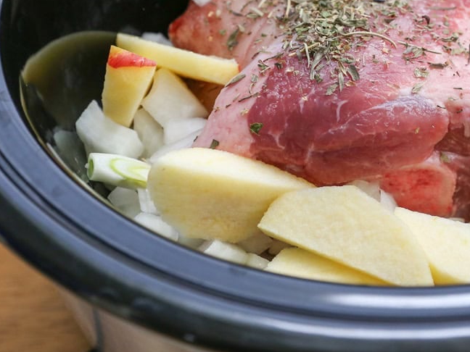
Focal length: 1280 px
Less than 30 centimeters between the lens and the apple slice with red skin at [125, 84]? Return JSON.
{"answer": false}
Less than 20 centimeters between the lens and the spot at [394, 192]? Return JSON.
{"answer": false}
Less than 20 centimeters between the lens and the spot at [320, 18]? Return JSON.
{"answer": false}
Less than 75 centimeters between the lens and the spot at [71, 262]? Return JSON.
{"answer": true}
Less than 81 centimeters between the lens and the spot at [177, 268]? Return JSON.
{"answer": true}
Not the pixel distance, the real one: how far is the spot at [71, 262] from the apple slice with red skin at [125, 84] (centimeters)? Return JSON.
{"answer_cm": 12.0}
